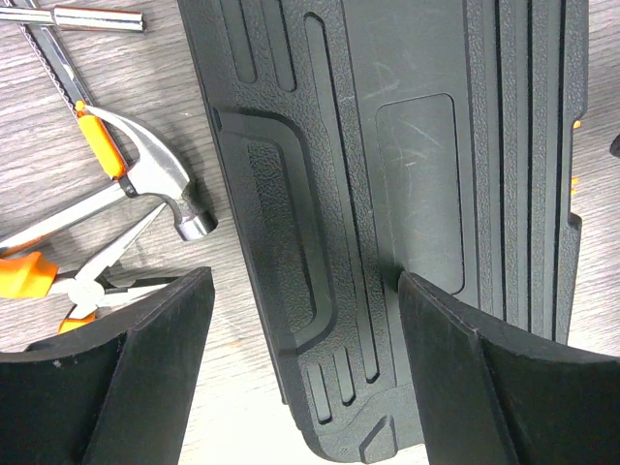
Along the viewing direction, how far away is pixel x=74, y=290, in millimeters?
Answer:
179
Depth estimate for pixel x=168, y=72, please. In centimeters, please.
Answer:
17.5
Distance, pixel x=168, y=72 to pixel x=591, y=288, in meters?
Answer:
0.288
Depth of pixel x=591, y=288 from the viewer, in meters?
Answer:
0.252
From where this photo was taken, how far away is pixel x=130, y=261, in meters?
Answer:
0.198
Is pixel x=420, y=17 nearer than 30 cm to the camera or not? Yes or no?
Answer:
yes
